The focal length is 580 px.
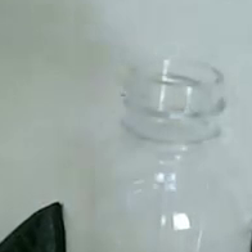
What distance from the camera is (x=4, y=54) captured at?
176mm

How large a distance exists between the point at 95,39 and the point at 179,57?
0.082 ft

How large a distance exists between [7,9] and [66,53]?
2.0 cm

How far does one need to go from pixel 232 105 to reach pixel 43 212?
0.073 meters

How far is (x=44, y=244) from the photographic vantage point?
0.403 feet

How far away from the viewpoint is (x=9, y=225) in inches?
7.55

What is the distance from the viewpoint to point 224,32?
0.559ft

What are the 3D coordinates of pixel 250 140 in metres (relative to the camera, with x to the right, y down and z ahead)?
(0.039, 0.005, 0.179)

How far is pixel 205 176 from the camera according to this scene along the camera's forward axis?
0.177 meters

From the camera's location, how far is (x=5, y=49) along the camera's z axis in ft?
0.577

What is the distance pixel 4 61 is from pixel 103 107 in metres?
0.032

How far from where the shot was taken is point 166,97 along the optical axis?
17.5 cm

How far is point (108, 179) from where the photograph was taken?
181mm

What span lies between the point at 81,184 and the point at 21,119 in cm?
2.8

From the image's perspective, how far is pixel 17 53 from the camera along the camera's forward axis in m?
0.176

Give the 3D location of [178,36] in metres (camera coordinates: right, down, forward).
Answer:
(0.015, -0.026, 0.172)

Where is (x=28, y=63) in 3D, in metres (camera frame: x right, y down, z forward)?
(-0.029, -0.018, 0.176)
